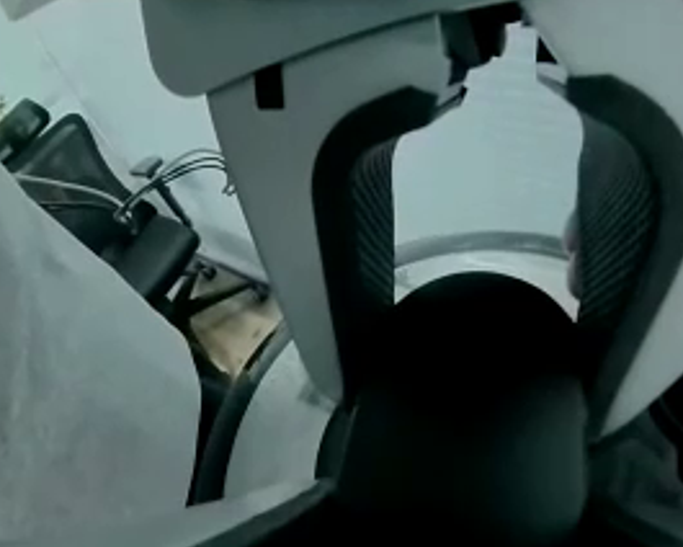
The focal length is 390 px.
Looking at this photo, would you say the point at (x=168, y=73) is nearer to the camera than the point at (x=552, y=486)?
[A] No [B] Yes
A
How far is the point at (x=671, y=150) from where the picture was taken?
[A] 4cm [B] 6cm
B
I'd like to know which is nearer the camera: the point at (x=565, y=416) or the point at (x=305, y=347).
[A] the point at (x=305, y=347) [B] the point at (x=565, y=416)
B
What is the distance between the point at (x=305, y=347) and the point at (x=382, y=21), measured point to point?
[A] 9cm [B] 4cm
A
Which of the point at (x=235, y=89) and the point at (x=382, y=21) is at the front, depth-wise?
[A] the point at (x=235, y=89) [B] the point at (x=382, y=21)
B
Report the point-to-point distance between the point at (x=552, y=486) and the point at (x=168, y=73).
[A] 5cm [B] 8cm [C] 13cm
C
